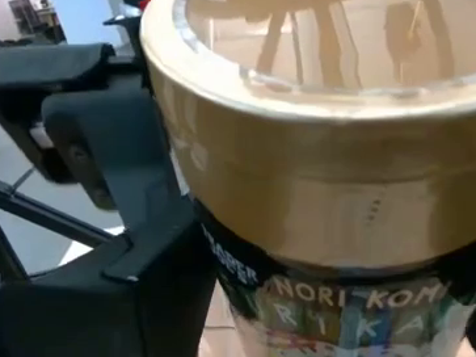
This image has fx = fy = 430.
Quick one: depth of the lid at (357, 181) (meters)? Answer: Close to 0.054m.
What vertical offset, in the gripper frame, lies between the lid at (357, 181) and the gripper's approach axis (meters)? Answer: Looks like 0.030m up.
